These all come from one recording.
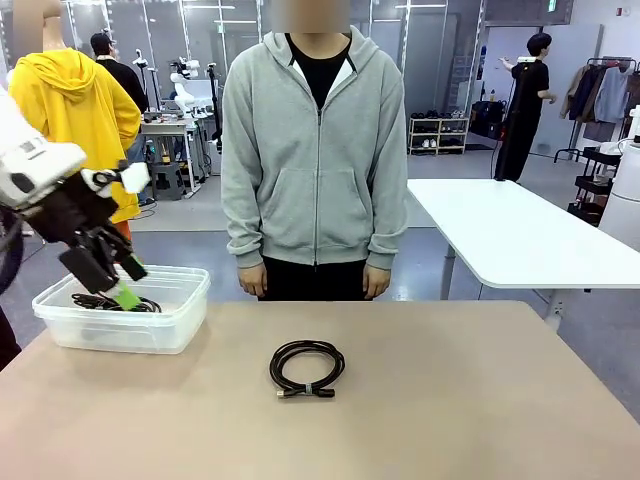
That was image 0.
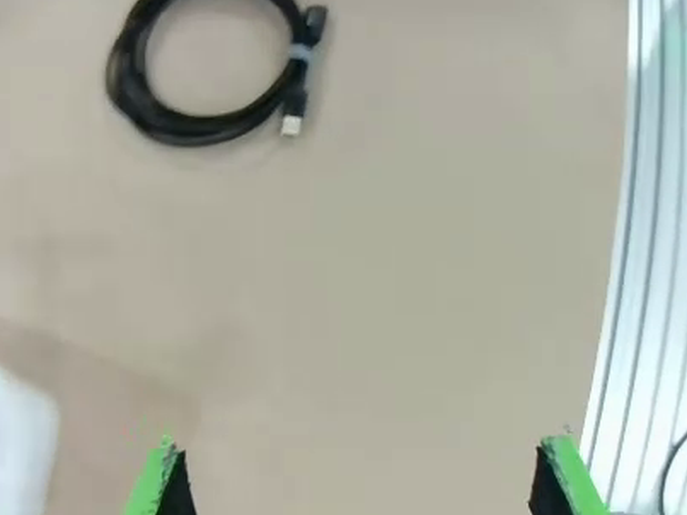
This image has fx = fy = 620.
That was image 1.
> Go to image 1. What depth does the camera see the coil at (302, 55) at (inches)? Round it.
17 in
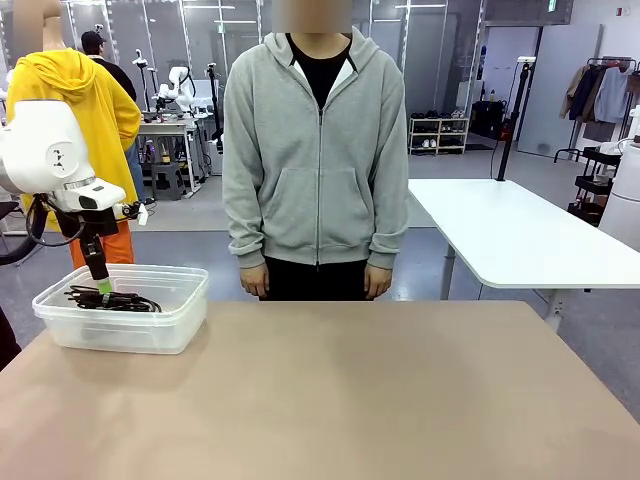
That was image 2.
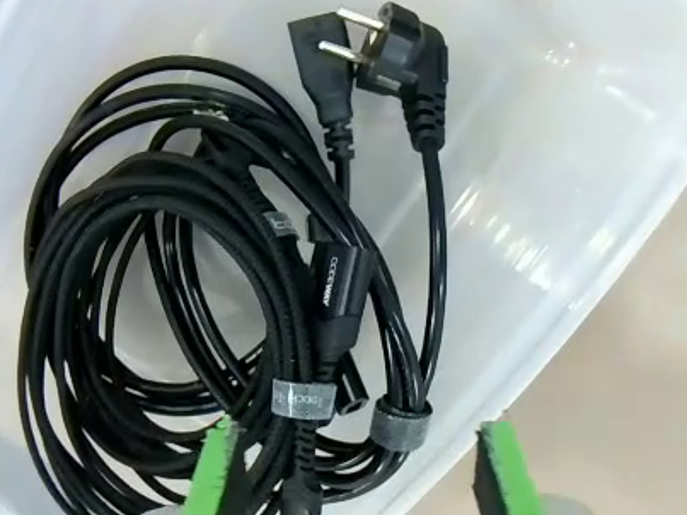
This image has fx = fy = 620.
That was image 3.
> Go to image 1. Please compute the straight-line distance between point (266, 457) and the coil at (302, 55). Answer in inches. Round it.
11 in
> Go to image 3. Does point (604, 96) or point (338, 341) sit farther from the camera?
point (604, 96)
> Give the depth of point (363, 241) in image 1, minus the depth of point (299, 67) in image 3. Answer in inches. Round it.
7 in
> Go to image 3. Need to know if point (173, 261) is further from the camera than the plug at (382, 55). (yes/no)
yes
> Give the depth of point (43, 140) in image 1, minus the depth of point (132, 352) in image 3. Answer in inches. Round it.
5 in
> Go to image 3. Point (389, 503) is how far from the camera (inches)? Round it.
8 in
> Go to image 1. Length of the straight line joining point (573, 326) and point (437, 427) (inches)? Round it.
5 in
